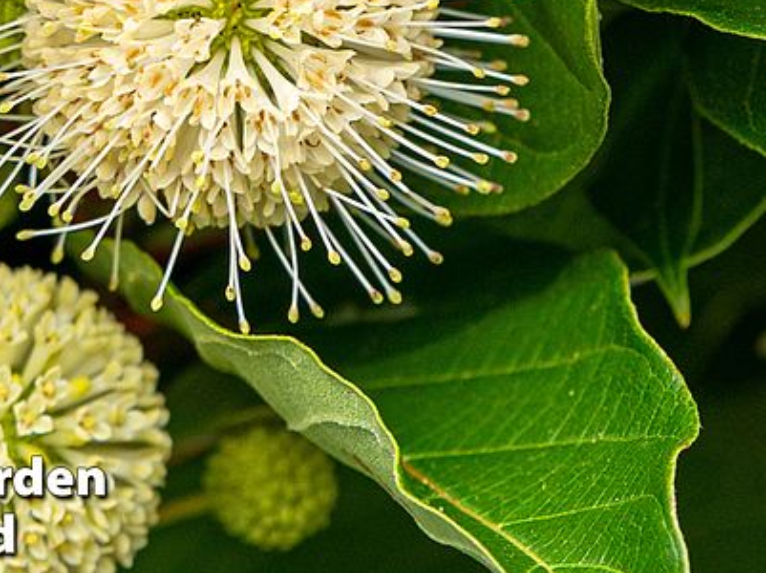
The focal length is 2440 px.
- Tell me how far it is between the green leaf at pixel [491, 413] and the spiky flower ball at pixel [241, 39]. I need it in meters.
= 0.030
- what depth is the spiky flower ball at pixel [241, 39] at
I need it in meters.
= 0.156
